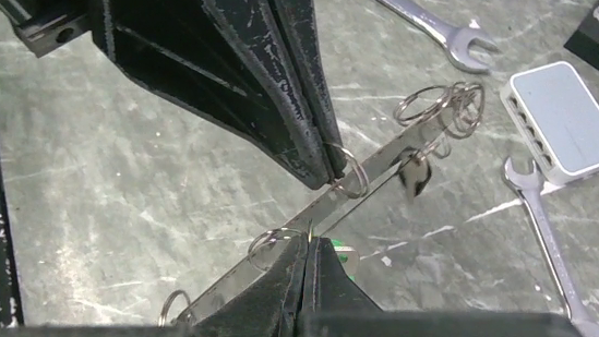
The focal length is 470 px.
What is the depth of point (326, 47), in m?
0.435
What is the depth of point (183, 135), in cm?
38.5
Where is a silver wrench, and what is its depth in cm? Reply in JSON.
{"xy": [525, 184], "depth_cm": 40.0}
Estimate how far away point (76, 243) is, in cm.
34.3
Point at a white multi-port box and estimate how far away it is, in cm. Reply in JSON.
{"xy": [567, 131], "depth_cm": 40.5}
